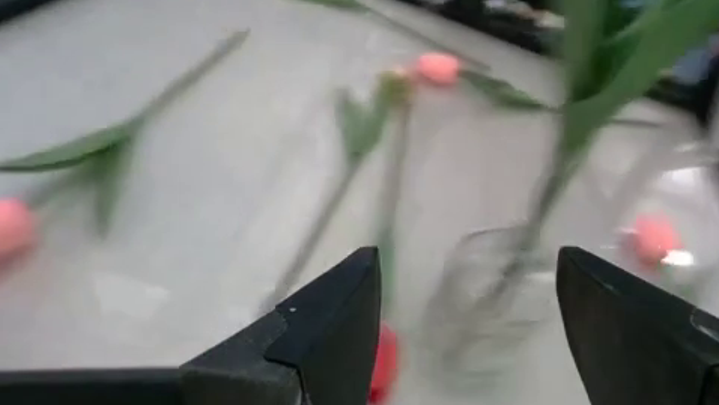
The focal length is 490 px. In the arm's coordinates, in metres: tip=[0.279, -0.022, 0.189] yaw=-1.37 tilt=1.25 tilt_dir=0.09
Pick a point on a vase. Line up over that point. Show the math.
Vase: pixel (488, 294)
Where the gripper would land: below the image
Gap right in the image ≈ 0.054 m
Gap up in the image ≈ 0.079 m
Image right, in the arm's axes = (cos(yaw), sin(yaw)) = (cos(-1.37), sin(-1.37)) = (0.199, -0.980)
Image up, in the arm's axes = (-sin(yaw), cos(yaw)) = (0.980, 0.199)
Move = gap right × image right + gap up × image up = 0.054 × (0.199, -0.980) + 0.079 × (0.980, 0.199) = (0.088, -0.037) m
Target = tip + move = (0.279, -0.022) + (0.088, -0.037) = (0.367, -0.059) m
Distance to move = √(0.088² + (-0.037)²) = 0.095 m
Lined up before the move (within 0.02 m)? 0.095 ≥ 0.02, so no
